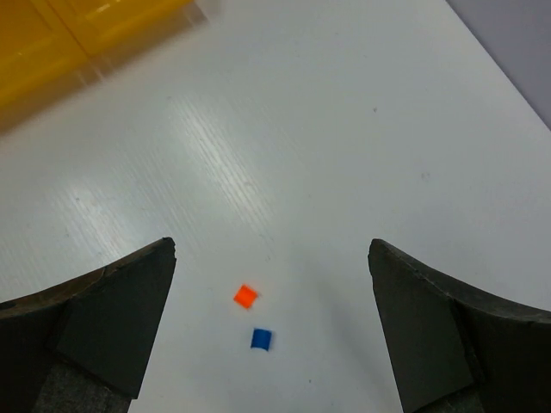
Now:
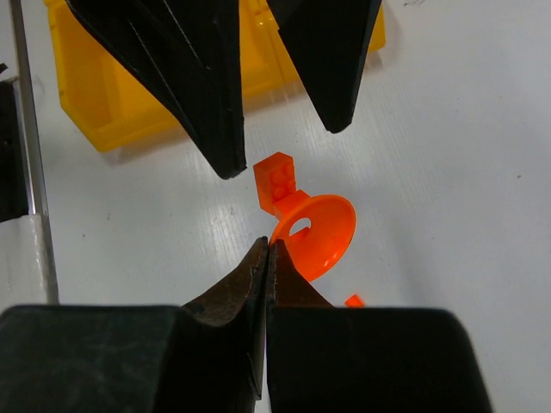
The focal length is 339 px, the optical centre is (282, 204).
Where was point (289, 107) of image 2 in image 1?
[107, 86]
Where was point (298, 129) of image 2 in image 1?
[126, 112]
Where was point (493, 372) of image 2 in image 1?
hidden
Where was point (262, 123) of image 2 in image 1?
[77, 114]
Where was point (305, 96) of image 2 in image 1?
[124, 71]
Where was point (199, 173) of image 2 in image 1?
[5, 197]
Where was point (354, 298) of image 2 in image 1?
[244, 291]
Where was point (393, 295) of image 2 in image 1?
[285, 271]
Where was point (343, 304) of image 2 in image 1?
[233, 300]
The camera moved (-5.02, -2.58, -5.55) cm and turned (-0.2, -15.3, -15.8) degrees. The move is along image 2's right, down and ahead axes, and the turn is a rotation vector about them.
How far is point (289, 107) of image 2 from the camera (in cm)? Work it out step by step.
Same point in image 1: (107, 86)
Lens distortion: small
Without the rotation = (107, 86) rotated by (0.2, 15.3, 15.8) degrees = (243, 66)
Shift in x = 243 - 289 = -46 px
Pixels from centre = 243 - 282 = -39 px
Depth = (focal length * move right - pixels from centre * move ahead) / shift = (339 * (-5.02) - (-39) * (-5.55)) / (-46) = (-1701.78 - 216.45) / (-46) = -1918.23 / (-46) = 41.7 cm
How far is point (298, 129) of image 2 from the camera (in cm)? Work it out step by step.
Same point in image 1: (126, 112)
Lens distortion: small
Without the rotation = (126, 112) rotated by (0.2, 15.3, 15.8) degrees = (253, 93)
Shift in x = 253 - 298 = -45 px
Pixels from centre = 253 - 282 = -29 px
Depth = (focal length * move right - pixels from centre * move ahead) / shift = (339 * (-5.02) - (-29) * (-5.55)) / (-45) = (-1701.78 - 160.95) / (-45) = -1862.73 / (-45) = 41.4 cm
